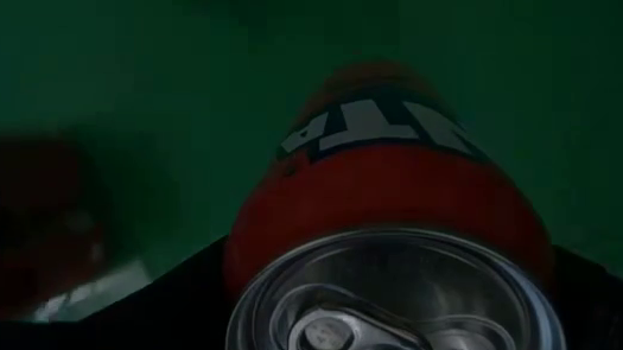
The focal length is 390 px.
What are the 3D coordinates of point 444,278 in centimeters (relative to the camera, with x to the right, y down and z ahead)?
(2.2, 1.7, 6.3)

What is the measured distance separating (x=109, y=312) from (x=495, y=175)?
7.3 centimetres

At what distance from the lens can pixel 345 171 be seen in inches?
2.76

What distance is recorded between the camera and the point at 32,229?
10.68 inches

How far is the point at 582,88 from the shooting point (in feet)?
0.756

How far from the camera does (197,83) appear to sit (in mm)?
303

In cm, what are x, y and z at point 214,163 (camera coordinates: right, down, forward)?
(-7.7, -0.9, 31.0)

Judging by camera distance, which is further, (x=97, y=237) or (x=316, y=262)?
(x=97, y=237)

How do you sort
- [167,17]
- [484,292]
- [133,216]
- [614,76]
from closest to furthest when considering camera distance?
[484,292]
[614,76]
[167,17]
[133,216]

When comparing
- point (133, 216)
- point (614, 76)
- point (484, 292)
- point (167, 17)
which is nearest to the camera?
point (484, 292)

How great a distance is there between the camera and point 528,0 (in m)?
0.232

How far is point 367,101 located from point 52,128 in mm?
352

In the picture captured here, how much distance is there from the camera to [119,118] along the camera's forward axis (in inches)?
12.90

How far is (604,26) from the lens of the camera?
22.3 centimetres

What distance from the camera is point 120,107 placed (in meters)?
0.326

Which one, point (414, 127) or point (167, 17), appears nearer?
point (414, 127)

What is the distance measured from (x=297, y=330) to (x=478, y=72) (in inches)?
9.07

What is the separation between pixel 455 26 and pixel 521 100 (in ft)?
0.210

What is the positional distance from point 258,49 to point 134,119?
0.123 meters

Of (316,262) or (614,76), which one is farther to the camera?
(614,76)

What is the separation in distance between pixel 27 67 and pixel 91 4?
0.088 metres

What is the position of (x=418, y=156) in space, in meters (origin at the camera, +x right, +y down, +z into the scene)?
(0.020, -0.003, 0.070)

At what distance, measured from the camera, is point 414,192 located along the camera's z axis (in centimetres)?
6.5
